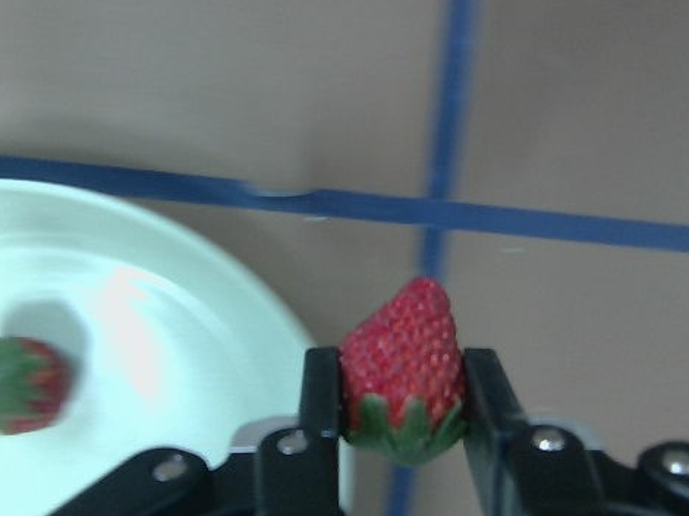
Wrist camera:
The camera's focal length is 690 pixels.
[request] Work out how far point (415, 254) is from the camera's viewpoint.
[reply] 24.2cm.
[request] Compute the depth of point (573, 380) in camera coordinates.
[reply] 26.3cm.
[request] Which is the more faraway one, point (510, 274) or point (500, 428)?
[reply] Point (510, 274).
